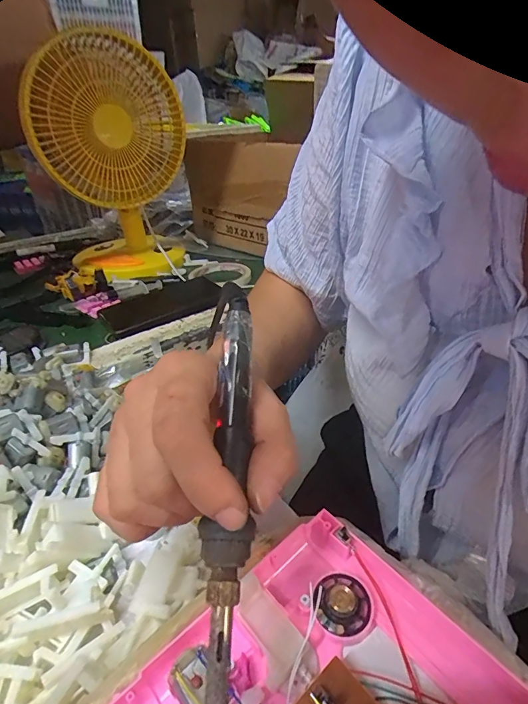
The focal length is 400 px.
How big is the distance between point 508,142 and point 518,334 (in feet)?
0.377

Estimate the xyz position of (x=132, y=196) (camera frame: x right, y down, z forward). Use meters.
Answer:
(-0.202, -0.237, 0.606)

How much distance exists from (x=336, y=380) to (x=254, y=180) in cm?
34.1

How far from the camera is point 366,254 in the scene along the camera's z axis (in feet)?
0.800

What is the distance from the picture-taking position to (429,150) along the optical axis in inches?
7.56

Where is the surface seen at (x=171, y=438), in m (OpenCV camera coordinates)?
(-0.034, 0.032, 0.145)

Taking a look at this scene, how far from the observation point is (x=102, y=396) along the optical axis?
0.383m

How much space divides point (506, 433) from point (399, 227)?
0.365 feet

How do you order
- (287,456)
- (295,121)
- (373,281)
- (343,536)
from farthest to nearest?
(295,121) > (373,281) > (343,536) > (287,456)

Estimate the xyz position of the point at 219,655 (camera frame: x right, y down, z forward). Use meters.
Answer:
(-0.016, 0.107, 0.140)

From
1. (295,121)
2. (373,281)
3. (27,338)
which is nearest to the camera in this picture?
(373,281)

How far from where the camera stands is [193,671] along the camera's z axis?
17.1 cm

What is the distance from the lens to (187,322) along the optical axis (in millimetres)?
502

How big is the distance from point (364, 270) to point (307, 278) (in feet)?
0.307

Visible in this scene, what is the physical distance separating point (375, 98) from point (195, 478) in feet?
0.736

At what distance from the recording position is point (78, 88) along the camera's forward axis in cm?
51.7

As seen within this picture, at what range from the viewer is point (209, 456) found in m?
0.146

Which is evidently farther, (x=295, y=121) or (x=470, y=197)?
(x=295, y=121)

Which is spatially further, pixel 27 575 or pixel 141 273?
pixel 141 273

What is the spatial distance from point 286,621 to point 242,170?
1.993 feet

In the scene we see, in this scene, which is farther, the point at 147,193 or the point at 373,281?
the point at 147,193

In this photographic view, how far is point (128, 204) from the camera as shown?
0.607 m

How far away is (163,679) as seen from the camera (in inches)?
7.15
